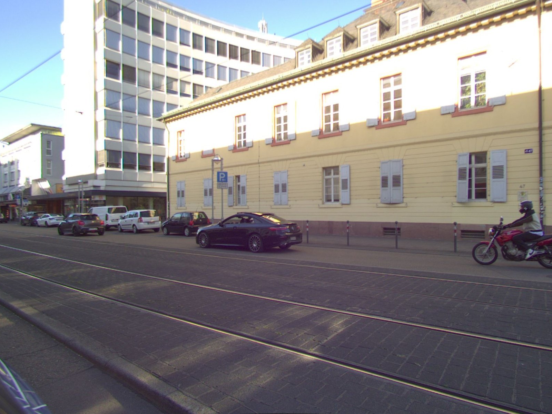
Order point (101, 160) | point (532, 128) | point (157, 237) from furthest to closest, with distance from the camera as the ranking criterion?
point (101, 160), point (157, 237), point (532, 128)

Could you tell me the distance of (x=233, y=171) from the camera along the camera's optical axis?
2380 centimetres

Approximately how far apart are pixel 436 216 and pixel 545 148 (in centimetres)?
459

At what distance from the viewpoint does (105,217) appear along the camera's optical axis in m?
27.5

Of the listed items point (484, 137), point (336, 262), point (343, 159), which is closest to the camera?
point (336, 262)

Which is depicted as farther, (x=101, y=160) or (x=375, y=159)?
(x=101, y=160)

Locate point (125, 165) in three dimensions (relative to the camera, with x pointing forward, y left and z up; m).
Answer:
(39.47, 17.06, 4.63)

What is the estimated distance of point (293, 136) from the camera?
20.2 metres

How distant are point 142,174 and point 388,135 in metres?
32.1

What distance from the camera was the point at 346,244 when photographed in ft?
48.2

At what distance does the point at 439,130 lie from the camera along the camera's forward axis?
14994 mm

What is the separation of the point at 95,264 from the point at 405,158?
1325 centimetres

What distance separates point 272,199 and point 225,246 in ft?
28.4

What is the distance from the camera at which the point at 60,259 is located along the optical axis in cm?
1056

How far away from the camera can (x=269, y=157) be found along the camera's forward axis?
21575 mm

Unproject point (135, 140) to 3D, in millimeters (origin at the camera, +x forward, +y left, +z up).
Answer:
(40326, 16265, 7433)

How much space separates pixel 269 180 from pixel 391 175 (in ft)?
25.8

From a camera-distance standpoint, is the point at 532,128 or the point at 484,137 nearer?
the point at 532,128

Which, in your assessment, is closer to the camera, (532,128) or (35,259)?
(35,259)

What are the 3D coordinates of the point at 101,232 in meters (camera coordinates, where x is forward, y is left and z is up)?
(22.41, 11.20, -1.58)

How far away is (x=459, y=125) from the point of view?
1444cm

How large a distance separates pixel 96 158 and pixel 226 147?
72.3 feet

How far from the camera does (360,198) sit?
17485 mm
